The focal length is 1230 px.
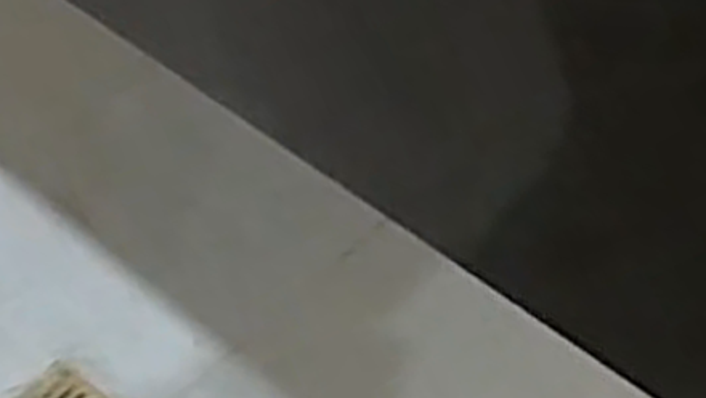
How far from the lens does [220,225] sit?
1159 mm

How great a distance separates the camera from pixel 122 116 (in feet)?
4.20

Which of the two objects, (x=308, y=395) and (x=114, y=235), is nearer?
(x=308, y=395)

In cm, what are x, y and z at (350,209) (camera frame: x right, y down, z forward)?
(-0.3, 0.9, 113.9)

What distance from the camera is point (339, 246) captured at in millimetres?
1130

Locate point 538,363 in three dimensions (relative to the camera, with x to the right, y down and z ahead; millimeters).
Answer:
(149, 133, 1013)

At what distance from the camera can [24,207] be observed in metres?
1.19

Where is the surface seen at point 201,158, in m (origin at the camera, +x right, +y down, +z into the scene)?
(-0.150, -0.040, 1.207)

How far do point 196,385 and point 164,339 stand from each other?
0.06m

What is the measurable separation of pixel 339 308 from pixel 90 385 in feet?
0.74

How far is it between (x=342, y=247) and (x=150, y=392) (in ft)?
0.72

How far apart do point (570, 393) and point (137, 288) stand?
0.40m

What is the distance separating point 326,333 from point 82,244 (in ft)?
0.85

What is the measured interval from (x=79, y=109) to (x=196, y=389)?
15.00 inches

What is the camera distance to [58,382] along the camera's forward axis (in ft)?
3.41

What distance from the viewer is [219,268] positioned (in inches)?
44.93

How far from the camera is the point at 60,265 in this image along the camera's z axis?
44.78 inches

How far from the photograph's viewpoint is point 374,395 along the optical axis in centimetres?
105.4

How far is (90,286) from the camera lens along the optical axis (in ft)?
3.66
